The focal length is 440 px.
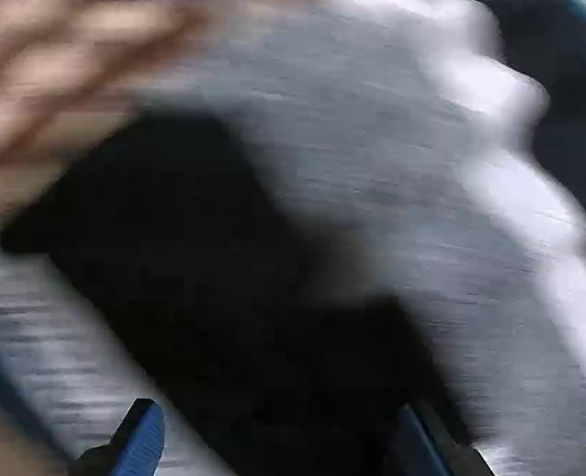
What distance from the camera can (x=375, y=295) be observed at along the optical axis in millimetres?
156

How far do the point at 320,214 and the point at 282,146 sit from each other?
0.093 feet

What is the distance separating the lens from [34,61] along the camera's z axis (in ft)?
0.471

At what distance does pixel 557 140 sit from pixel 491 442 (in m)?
0.148

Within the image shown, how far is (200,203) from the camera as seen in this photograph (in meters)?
0.149

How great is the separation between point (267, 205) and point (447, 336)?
3.34 inches

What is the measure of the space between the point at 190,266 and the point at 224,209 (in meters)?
0.023

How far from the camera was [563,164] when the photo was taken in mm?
186

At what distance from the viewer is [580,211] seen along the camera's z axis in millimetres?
184

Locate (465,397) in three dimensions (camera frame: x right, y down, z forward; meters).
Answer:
(0.070, 0.062, 0.157)

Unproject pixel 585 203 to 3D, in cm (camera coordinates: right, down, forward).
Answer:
(14.8, -2.2, 18.6)

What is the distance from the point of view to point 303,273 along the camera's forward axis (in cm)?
15.2

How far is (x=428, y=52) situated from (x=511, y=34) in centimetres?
6.4

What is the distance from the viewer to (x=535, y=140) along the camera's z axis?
184mm

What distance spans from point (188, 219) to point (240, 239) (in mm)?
19

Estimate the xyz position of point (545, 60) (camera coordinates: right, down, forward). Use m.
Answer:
(0.136, -0.101, 0.196)

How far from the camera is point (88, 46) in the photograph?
149 mm

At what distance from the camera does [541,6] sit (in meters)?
0.206
